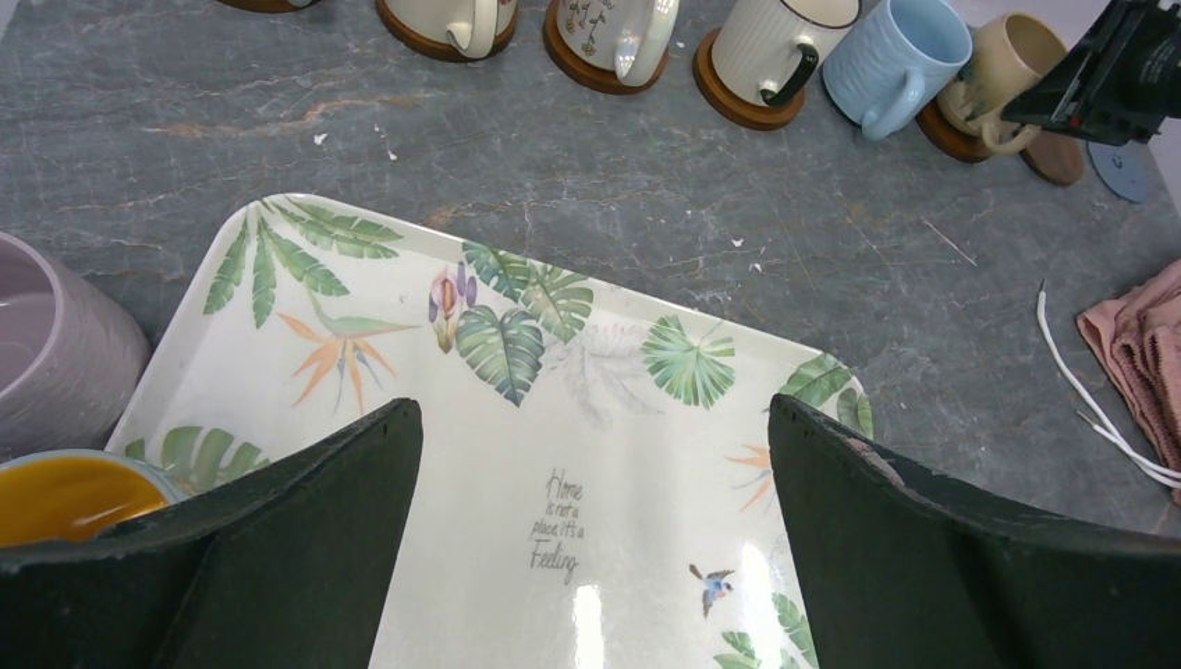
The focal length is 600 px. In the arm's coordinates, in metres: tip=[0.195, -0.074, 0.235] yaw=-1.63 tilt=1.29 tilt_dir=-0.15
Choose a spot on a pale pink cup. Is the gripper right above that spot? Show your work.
Pale pink cup: at (71, 337)
Spot straight below the gripper: (484, 512)
Gap right in the image ≈ -0.188 m
Gap up in the image ≈ 0.059 m
Image right, in the arm's axes = (cos(yaw), sin(yaw)) = (cos(-1.63), sin(-1.63)) = (-0.059, -0.998)
Image up, in the arm's axes = (-sin(yaw), cos(yaw)) = (0.998, -0.059)
Move = gap right × image right + gap up × image up = -0.188 × (-0.059, -0.998) + 0.059 × (0.998, -0.059) = (0.070, 0.184) m
New position = tip + move = (0.195, -0.074) + (0.070, 0.184) = (0.265, 0.110) m
Distance to move = √(0.070² + 0.184²) = 0.197 m
Lined up (within 0.02 m)? 0.197 ≥ 0.02, so no
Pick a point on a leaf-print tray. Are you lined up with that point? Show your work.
Leaf-print tray: at (596, 554)
Spot straight below the gripper: (484, 512)
Gap right in the image ≈ 0.067 m
Gap up in the image ≈ -0.022 m
Image right, in the arm's axes = (cos(yaw), sin(yaw)) = (cos(-1.63), sin(-1.63)) = (-0.059, -0.998)
Image up, in the arm's axes = (-sin(yaw), cos(yaw)) = (0.998, -0.059)
Move = gap right × image right + gap up × image up = 0.067 × (-0.059, -0.998) + (-0.022) × (0.998, -0.059) = (-0.026, -0.066) m
New position = tip + move = (0.195, -0.074) + (-0.026, -0.066) = (0.169, -0.140) m
Distance to move = √((-0.026)² + (-0.066)²) = 0.071 m
Lined up (within 0.02 m)? 0.071 ≥ 0.02, so no
